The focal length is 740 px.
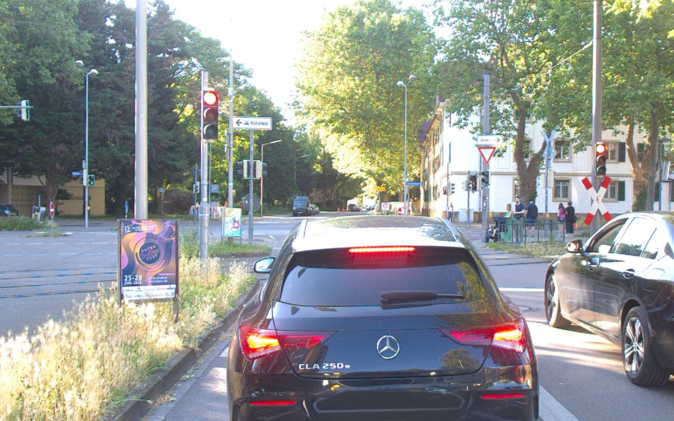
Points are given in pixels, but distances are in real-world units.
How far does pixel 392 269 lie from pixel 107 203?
3038 inches

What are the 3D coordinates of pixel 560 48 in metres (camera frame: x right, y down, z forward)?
(10.80, -7.48, 34.92)

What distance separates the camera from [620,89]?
107ft

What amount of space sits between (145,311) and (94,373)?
2.08 meters

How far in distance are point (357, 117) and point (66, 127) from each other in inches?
894

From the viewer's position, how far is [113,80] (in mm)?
56581

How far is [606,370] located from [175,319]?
4.63m

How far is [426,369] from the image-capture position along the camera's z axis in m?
3.49

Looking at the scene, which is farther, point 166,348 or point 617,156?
point 617,156

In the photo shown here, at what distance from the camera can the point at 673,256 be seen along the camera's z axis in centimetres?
578

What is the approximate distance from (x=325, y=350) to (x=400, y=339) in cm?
38

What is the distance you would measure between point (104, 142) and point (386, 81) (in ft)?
77.1

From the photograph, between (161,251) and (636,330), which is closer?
(636,330)

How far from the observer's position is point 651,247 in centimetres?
645

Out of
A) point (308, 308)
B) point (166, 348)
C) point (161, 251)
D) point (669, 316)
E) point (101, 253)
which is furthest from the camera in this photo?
point (101, 253)

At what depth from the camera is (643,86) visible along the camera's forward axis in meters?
31.4

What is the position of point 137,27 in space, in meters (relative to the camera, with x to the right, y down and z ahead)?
(-2.22, -1.96, 8.34)

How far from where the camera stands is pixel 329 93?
61743 mm

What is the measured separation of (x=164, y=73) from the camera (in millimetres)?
60197

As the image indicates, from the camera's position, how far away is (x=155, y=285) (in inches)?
329

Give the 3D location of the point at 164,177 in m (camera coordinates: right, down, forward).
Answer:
(-14.32, -2.65, 61.90)

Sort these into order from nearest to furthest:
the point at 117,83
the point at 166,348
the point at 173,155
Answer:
the point at 166,348 → the point at 117,83 → the point at 173,155

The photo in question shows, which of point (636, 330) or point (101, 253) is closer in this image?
point (636, 330)
